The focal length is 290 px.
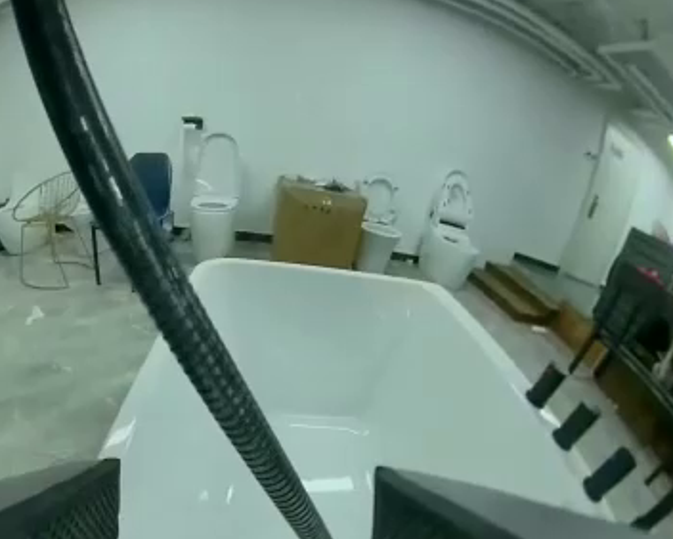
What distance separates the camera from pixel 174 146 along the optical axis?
2.257 metres

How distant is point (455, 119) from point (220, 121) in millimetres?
2072

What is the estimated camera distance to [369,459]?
737 millimetres

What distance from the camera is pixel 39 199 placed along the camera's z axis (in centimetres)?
182.3

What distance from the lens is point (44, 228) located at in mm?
1734

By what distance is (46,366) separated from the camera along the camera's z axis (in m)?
0.782

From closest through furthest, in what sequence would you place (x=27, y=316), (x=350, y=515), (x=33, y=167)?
1. (x=350, y=515)
2. (x=27, y=316)
3. (x=33, y=167)

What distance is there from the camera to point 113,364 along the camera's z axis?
3.084ft

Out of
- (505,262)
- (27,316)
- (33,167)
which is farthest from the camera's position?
(505,262)

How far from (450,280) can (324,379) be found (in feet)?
7.086

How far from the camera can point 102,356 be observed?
95.2cm

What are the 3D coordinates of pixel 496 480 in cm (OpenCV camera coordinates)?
(32.3, 35.9, 44.3)

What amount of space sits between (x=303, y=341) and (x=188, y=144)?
7.398ft

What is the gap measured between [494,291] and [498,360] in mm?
2424

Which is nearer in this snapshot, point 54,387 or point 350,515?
point 350,515

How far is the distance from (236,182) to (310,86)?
3.357 feet

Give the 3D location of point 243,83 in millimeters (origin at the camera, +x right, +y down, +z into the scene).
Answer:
(-663, -1588, 2216)

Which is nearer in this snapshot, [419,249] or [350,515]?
[350,515]

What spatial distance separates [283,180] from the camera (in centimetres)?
232.5

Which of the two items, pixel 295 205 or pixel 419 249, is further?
pixel 419 249

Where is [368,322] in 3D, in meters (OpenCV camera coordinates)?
(0.094, 0.150, 0.852)

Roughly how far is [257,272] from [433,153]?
99.12 inches

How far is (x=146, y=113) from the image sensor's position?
2091mm
